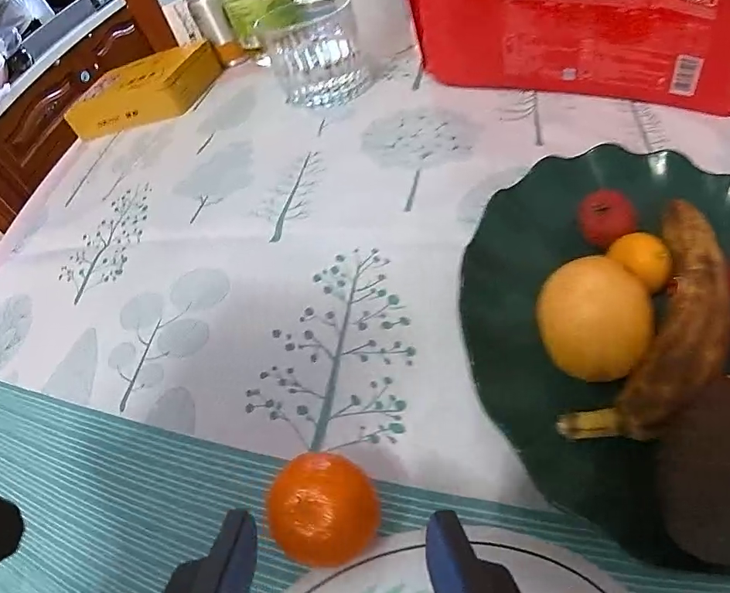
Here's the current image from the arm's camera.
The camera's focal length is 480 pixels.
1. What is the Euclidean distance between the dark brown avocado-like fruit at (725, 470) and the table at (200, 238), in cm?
32.5 centimetres.
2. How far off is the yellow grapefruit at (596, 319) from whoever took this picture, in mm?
170 millimetres.
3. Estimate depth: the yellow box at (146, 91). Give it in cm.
43.8 centimetres.
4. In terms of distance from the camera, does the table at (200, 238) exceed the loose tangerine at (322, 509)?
Yes.
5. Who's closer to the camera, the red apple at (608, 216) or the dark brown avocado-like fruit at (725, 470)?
The dark brown avocado-like fruit.
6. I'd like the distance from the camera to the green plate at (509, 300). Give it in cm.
21.8 centimetres.
